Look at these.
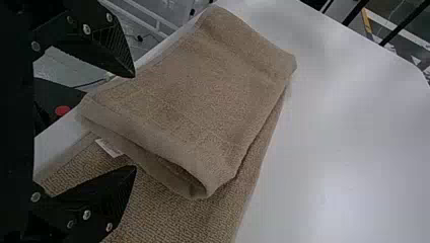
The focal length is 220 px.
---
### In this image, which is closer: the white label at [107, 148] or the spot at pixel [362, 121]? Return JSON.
{"value": "white label at [107, 148]"}

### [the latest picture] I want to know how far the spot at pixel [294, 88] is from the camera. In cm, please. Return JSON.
{"value_cm": 37.7}

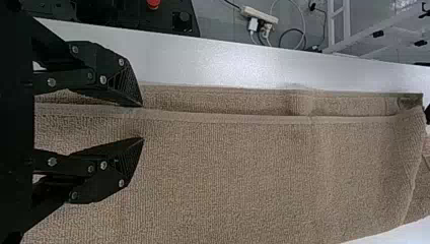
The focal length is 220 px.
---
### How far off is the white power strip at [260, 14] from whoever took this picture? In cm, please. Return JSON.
{"value_cm": 111.6}

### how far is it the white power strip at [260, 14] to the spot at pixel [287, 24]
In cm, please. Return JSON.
{"value_cm": 21.5}

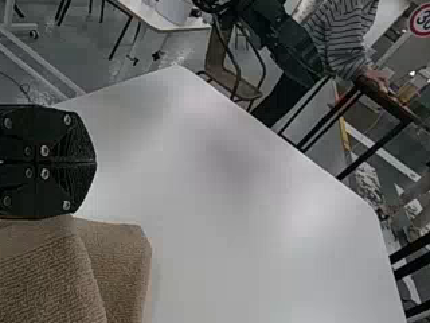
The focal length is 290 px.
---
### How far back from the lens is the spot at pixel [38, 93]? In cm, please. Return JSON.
{"value_cm": 155.8}

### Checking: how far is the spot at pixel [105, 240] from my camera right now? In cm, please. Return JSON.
{"value_cm": 25.1}

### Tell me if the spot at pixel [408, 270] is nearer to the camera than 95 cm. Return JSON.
{"value": false}

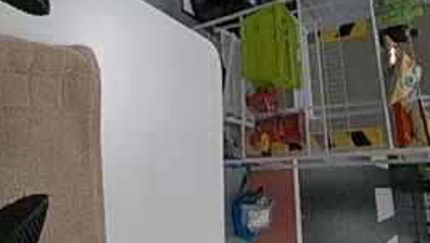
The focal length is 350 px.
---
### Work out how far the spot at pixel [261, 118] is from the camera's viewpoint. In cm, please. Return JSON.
{"value_cm": 160.7}

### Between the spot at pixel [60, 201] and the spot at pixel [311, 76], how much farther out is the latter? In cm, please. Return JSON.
{"value_cm": 183.4}

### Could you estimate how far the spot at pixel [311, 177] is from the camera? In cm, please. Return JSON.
{"value_cm": 345.2}

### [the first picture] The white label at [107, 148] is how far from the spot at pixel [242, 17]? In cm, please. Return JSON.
{"value_cm": 39.5}

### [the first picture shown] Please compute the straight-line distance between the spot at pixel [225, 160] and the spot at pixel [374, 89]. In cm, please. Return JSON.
{"value_cm": 43.1}

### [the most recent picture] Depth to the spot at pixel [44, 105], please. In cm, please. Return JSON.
{"value_cm": 27.9}

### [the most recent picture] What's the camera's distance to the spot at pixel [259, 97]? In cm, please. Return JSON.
{"value_cm": 151.1}

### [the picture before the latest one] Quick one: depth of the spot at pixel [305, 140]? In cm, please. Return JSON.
{"value_cm": 186.4}

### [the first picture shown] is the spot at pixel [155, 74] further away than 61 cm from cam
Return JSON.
{"value": false}

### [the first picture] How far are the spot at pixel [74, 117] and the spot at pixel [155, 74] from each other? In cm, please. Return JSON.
{"value_cm": 10.6}

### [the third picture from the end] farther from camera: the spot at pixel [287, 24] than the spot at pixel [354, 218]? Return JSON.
{"value": true}

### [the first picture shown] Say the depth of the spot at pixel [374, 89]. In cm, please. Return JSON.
{"value_cm": 47.8}

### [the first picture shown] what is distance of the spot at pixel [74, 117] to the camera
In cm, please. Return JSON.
{"value_cm": 21.7}

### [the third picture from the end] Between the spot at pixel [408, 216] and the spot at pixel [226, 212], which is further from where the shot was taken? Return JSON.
{"value": "spot at pixel [408, 216]"}

